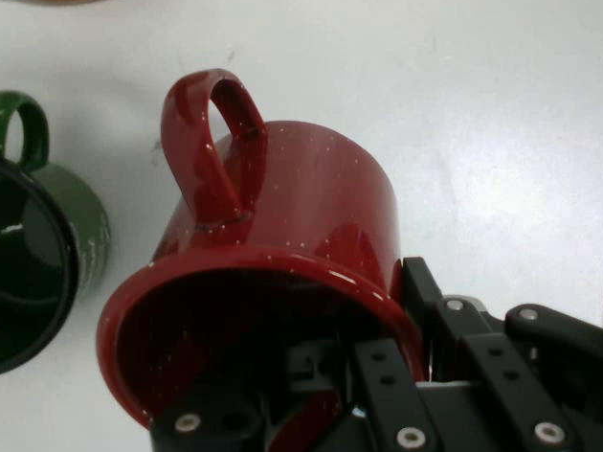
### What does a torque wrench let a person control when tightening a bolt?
It lets a person control how much torque is applied to the bolt.

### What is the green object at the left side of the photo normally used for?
Holding drinks

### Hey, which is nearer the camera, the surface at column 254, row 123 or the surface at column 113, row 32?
the surface at column 254, row 123

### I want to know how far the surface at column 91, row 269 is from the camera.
about 267 mm

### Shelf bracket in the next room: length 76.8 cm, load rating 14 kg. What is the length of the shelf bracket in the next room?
The shelf bracket is 76.8 cm long.

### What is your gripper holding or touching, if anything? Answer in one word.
Mug

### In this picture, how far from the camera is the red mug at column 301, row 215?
about 151 mm

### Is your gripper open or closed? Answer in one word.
Open

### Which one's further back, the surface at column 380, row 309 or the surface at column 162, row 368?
the surface at column 162, row 368

